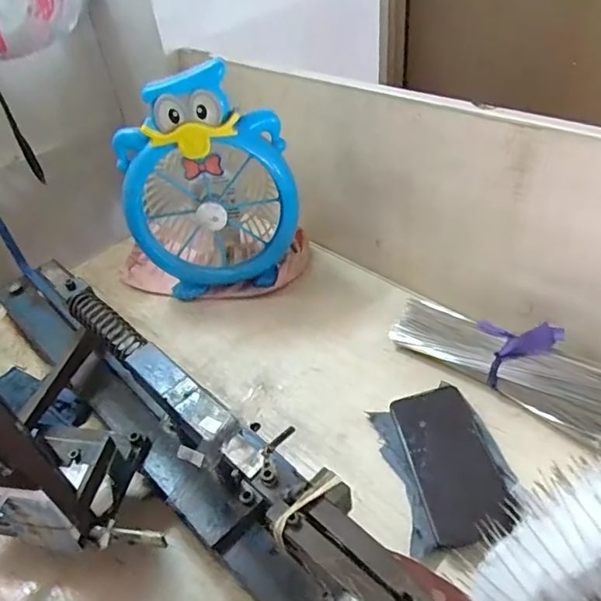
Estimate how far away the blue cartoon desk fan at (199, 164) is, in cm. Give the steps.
Edges: (211, 59), (210, 298)
Real size parallel to the image plane ≈ 32.7 cm
Size in the image = √((211 - 210)² + (298 - 59)²) = 239 px
Focal length ≈ 510 px
Depth = focal length × real size / size in the image = 510 × 32.7 / 239 = 69.8 cm
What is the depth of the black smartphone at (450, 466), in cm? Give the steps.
Edges: (427, 390), (480, 539)
Real size parallel to the image plane ≈ 15.7 cm
Size in the image = √((480 - 427)² + (539 - 390)²) = 158 px
Depth = focal length × real size / size in the image = 510 × 15.7 / 158 = 50.7 cm
